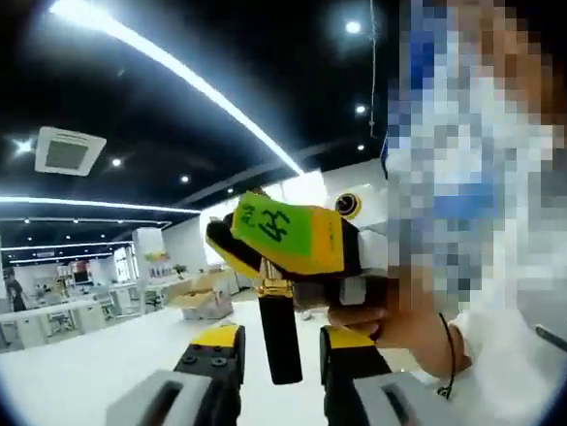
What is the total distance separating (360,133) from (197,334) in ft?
14.294

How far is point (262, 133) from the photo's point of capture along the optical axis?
9.231ft

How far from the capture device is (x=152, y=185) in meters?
3.768

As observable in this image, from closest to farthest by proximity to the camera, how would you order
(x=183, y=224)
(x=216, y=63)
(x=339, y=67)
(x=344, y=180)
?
(x=216, y=63) → (x=339, y=67) → (x=344, y=180) → (x=183, y=224)

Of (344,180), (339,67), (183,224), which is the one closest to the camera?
(339,67)

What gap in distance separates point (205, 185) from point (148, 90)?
3248mm

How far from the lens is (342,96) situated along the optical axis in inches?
108.04

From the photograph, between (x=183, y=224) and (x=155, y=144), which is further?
(x=183, y=224)

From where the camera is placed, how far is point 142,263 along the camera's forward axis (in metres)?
3.833

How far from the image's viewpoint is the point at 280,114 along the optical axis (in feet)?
9.746

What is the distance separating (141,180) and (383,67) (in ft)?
15.143

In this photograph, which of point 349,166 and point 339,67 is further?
point 349,166

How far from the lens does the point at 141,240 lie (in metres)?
4.104

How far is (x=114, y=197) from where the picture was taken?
11.253 feet

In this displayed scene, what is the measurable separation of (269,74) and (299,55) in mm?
437

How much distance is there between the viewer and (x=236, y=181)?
475.7 cm

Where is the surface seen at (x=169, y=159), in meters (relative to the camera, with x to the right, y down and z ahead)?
(-2.055, -0.999, 3.198)

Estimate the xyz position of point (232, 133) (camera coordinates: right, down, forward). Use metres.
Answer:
(-0.851, -1.342, 3.171)

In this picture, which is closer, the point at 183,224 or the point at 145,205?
the point at 145,205

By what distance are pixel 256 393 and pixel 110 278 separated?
7407mm

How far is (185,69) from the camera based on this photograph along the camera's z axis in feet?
4.320

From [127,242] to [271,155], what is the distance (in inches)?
202.42

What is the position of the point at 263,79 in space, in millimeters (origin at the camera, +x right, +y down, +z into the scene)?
(-248, -1690, 2163)
